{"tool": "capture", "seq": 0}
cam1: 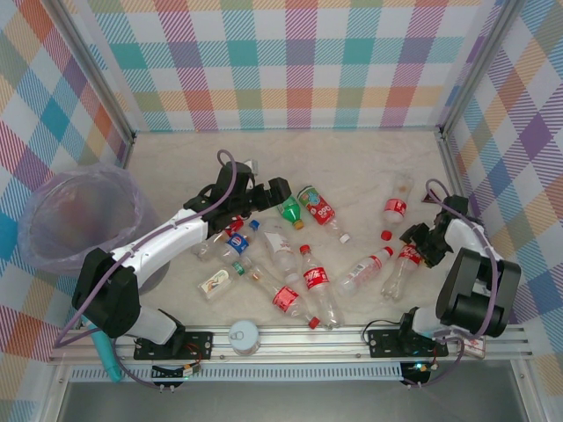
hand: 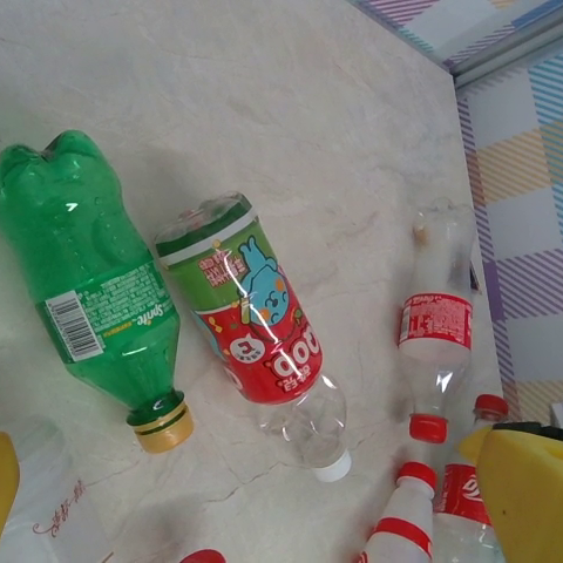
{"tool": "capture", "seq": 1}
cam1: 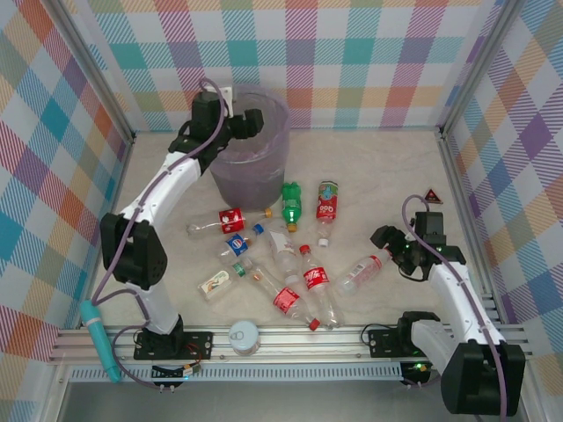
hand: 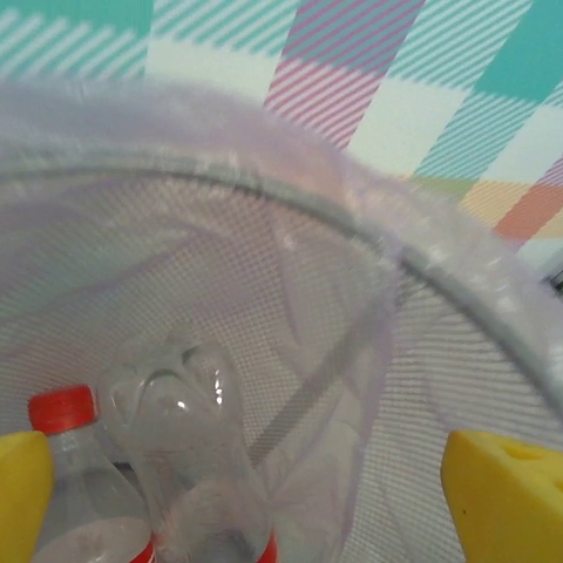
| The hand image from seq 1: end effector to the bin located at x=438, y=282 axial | 7.5 centimeters. |
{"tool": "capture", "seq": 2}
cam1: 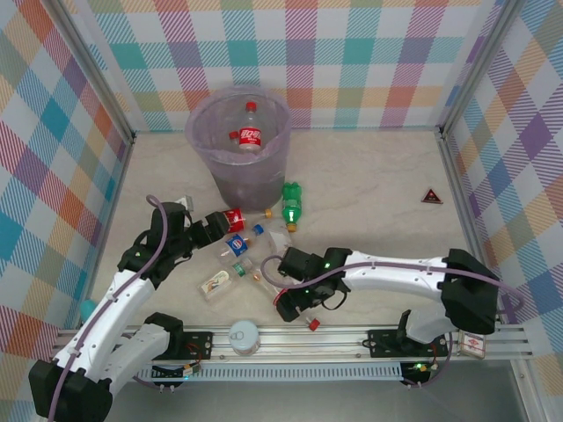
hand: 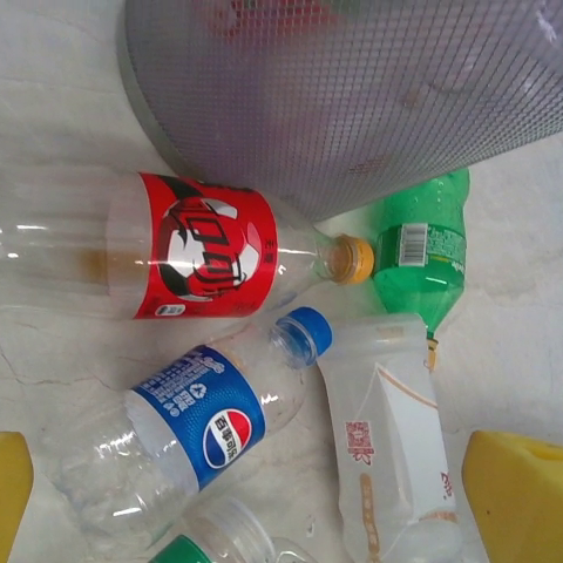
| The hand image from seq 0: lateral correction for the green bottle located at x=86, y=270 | Left. |
